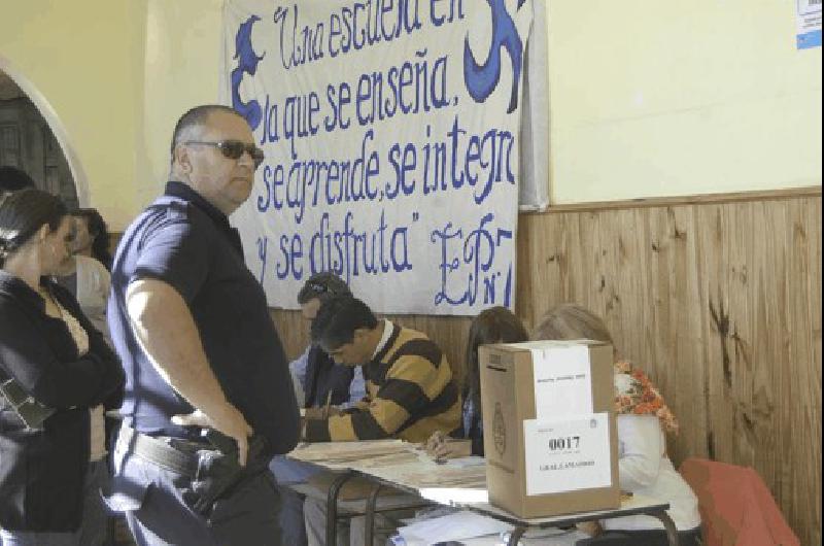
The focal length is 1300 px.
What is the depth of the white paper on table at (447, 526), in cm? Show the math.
Edges: (403, 542), (508, 525)
Real span ~ 31.4 cm
Span in pixels = sqrt((508 - 403)**2 + (542 - 525)**2) = 106 px
Depth = focal length * real span / span in pixels = 1300 * 31.4 / 106 = 385.1 cm
